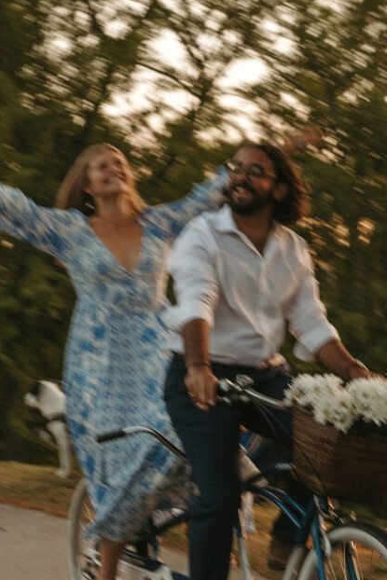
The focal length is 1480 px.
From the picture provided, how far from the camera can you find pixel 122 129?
15.8 metres

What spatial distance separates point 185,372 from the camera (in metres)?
4.94

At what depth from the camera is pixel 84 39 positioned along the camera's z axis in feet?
51.9

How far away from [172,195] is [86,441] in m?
9.78

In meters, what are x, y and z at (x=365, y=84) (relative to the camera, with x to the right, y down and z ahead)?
(1.91, -2.29, 16.45)

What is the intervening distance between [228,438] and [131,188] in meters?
1.66

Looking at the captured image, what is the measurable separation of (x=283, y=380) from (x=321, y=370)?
9.81 meters

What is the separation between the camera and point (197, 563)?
481 cm

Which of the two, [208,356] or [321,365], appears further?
[321,365]

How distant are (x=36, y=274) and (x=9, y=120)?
1615 millimetres

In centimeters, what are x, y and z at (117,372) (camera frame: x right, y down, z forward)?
(-30, 33, 585)

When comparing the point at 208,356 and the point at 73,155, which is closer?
the point at 208,356

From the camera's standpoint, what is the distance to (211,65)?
16.1 meters

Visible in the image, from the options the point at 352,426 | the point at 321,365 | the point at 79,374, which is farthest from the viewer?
the point at 321,365

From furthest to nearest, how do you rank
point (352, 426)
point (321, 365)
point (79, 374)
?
1. point (321, 365)
2. point (79, 374)
3. point (352, 426)

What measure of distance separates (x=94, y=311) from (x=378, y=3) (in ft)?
36.7

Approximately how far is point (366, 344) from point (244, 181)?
11.1 meters

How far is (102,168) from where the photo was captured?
6.06m

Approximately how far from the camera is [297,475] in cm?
464

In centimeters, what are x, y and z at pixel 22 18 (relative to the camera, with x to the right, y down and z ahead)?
(-180, -287, 1560)

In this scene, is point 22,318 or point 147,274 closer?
point 147,274

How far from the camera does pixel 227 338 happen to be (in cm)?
490

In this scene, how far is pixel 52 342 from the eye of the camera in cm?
1566
